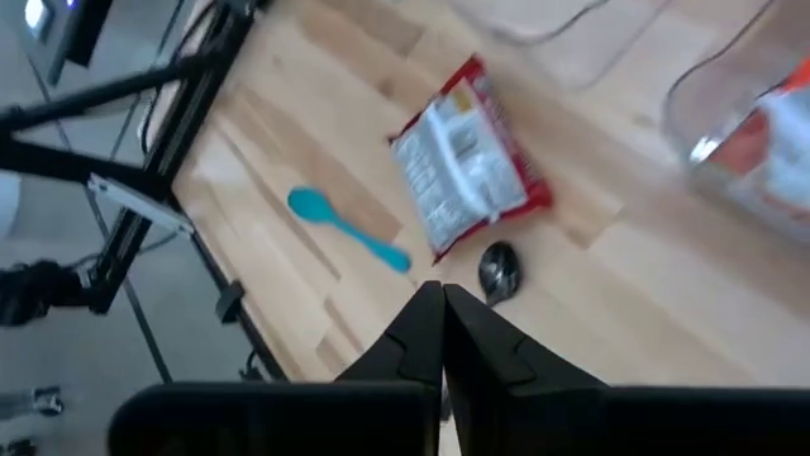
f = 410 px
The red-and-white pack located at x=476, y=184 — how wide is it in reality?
0.100m

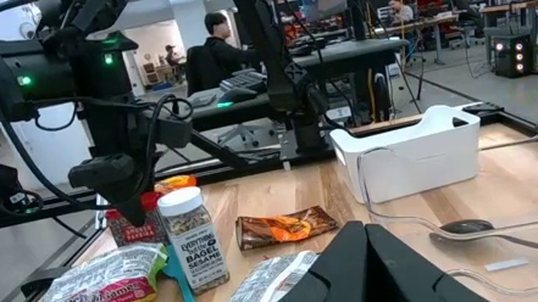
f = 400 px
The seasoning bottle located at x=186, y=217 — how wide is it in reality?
0.044m

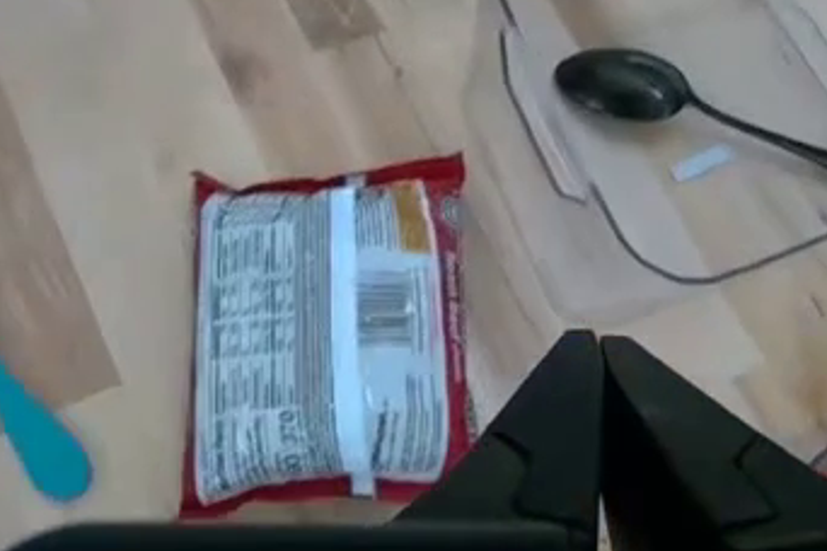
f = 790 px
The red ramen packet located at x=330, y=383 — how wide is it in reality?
0.103m

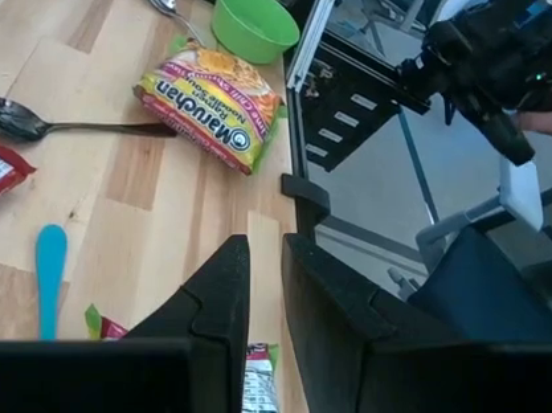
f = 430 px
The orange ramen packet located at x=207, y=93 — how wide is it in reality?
0.117m

